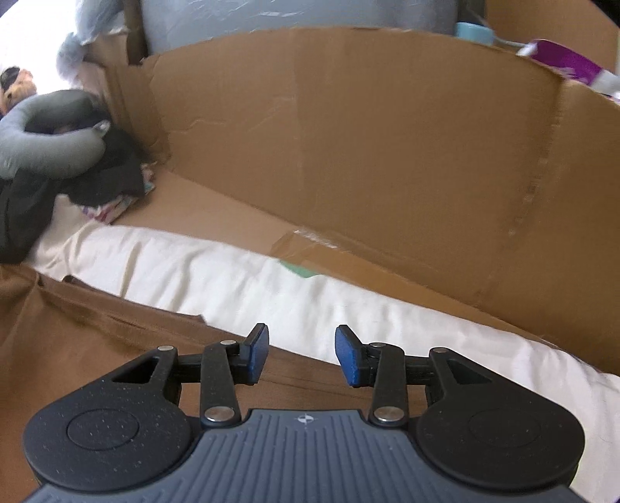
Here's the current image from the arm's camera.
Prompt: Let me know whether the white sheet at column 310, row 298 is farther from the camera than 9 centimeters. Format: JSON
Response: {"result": true}

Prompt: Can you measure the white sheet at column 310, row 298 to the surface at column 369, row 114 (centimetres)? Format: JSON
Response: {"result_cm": 15.3}

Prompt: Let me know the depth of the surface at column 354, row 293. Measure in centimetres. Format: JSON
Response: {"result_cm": 23.4}

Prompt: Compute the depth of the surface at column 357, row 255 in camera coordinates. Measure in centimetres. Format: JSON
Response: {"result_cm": 28.9}

